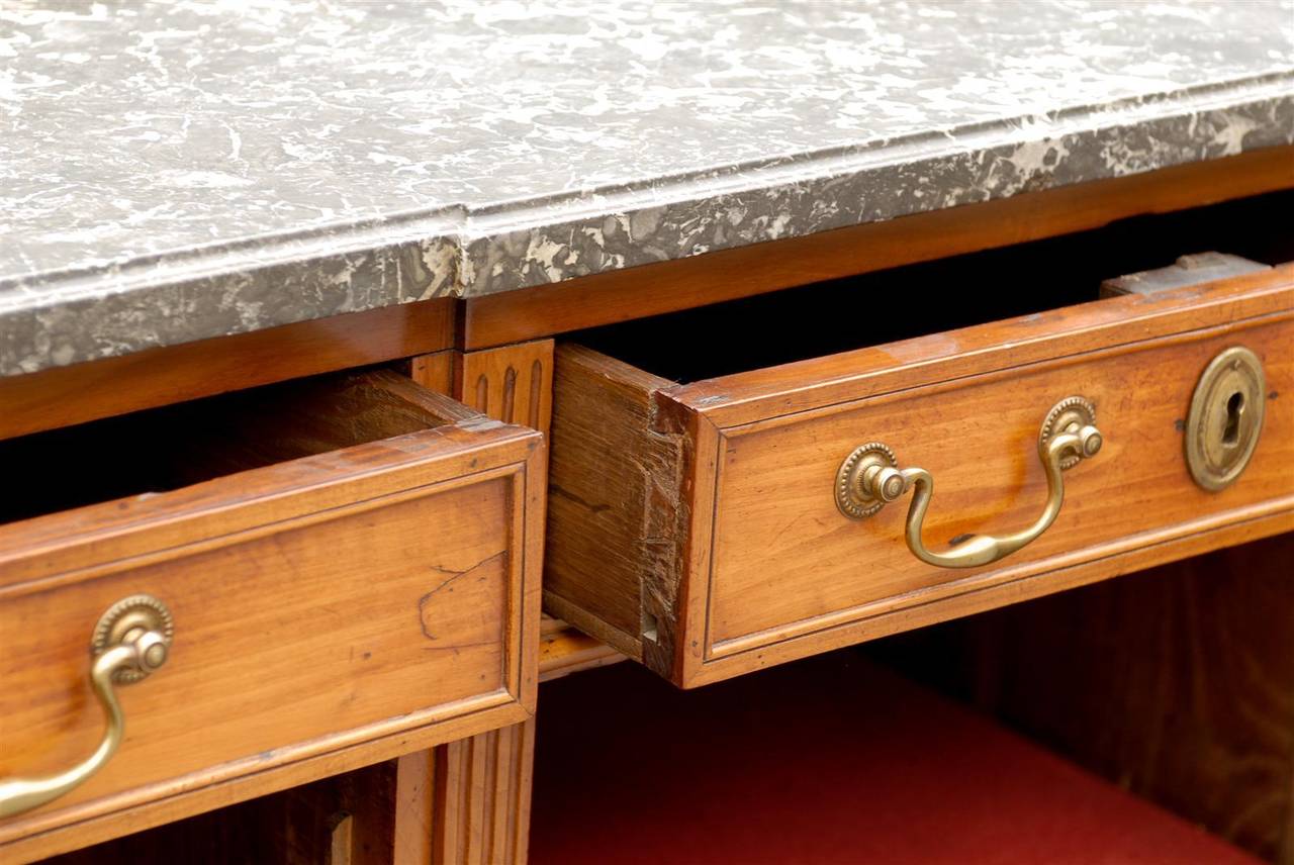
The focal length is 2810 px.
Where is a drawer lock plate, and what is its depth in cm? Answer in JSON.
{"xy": [1225, 417], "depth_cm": 103.1}
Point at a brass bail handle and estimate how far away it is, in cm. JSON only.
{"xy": [974, 550], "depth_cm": 95.7}
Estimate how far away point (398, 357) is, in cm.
90.8
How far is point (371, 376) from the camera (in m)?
0.906
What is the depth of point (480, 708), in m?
0.885
